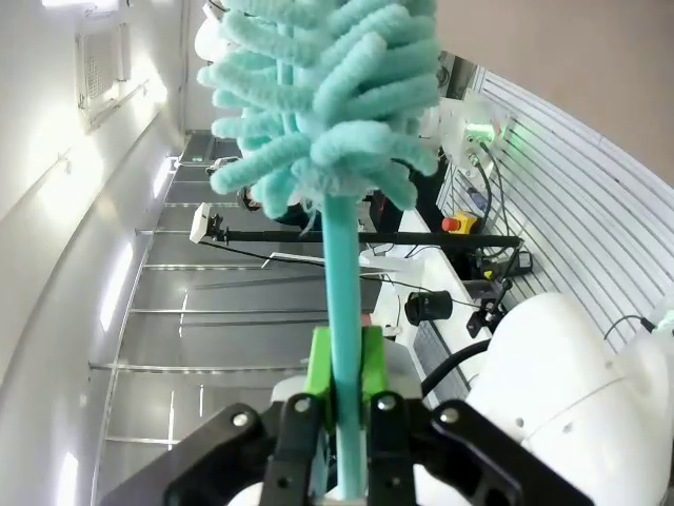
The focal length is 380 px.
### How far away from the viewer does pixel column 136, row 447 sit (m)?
2.18

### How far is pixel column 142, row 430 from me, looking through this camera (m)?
2.27

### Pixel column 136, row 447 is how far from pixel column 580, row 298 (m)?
2.73

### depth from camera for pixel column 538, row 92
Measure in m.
0.57

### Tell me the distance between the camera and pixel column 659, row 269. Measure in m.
0.46

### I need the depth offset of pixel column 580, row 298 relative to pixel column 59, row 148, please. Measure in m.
-1.24

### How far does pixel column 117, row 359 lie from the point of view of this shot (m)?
2.59

